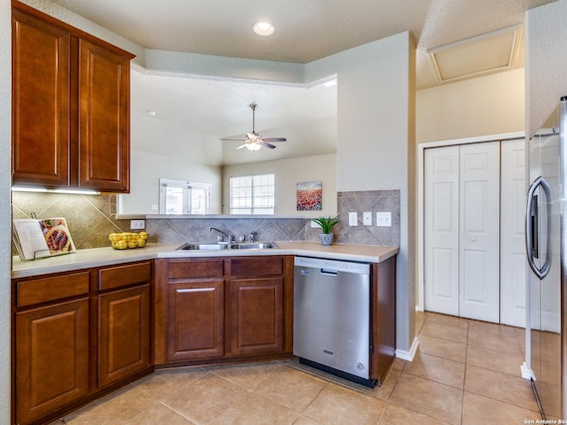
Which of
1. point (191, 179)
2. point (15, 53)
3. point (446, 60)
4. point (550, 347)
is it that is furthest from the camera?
point (191, 179)

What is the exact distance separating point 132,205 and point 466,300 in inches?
241

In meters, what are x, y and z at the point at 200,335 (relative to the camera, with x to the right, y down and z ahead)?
(-0.62, 0.93, 2.13)

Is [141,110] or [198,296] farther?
[141,110]

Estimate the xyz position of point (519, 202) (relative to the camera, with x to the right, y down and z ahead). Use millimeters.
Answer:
(2420, -102, 2800)

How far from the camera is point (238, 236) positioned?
2.80m

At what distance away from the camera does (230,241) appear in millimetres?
2726

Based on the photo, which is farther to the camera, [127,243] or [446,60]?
[446,60]

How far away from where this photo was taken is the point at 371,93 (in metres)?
2.43

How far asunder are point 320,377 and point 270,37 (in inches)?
108

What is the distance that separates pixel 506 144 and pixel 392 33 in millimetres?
1731

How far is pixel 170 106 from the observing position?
4.71m

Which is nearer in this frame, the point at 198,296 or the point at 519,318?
the point at 198,296

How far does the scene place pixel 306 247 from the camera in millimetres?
2326

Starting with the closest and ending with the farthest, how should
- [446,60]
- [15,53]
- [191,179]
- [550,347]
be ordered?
[550,347], [15,53], [446,60], [191,179]

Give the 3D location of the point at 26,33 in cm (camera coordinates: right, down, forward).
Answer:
(-148, -104, 166)

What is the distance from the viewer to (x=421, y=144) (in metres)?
3.28

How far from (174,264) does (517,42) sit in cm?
339

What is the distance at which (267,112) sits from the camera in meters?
4.98

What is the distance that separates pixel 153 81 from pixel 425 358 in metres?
4.36

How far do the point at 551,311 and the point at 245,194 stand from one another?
22.3ft

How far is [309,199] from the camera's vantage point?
6.68m

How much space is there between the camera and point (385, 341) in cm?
205
